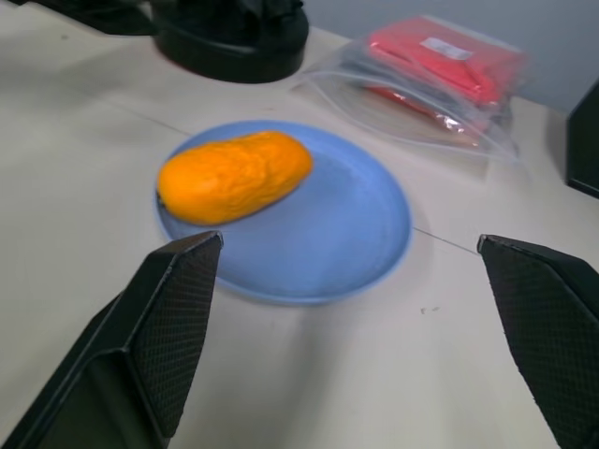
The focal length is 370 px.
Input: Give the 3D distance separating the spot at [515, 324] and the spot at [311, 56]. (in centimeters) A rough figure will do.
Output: distance from the spot at [515, 324] to the spot at [311, 56] is roughly 47 centimetres
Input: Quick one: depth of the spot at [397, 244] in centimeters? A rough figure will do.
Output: The range from the camera to the spot at [397, 244] is 27 centimetres.
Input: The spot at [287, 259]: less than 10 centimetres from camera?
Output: no
